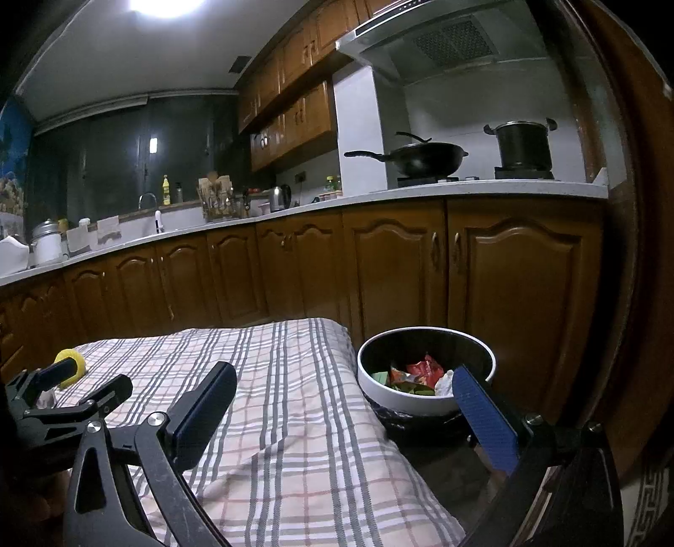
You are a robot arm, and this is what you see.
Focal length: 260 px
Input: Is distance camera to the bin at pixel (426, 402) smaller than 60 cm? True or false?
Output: true
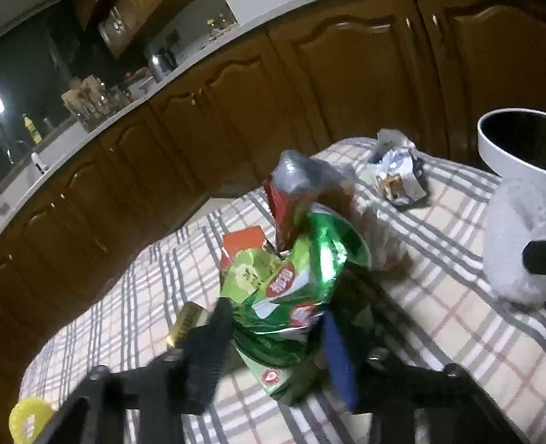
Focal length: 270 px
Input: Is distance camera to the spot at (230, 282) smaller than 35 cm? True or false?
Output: true
